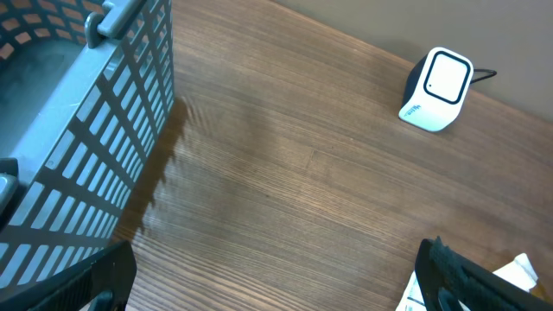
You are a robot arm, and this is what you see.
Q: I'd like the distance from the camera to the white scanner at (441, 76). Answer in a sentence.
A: The camera sees the white scanner at (441, 76) at a depth of 48.7 centimeters.
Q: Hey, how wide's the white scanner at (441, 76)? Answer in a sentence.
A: A grasp on the white scanner at (441, 76) requires a jaw opening of about 10.0 centimeters.
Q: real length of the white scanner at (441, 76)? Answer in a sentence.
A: At its longest, the white scanner at (441, 76) measures roughly 14.3 centimeters.
